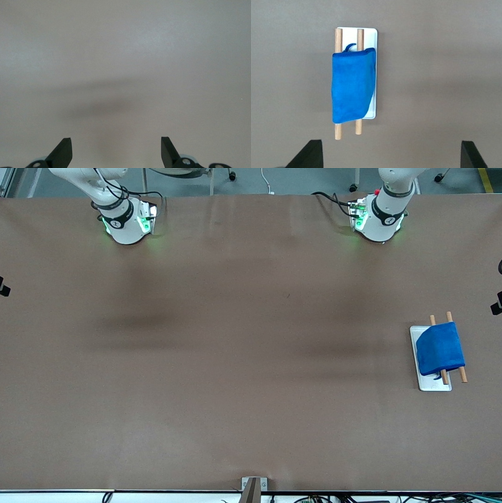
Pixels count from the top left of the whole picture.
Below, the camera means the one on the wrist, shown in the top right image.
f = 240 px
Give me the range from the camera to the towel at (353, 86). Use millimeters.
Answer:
Approx. 502 millimeters
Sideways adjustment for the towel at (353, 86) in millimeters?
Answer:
Left: 104 millimeters
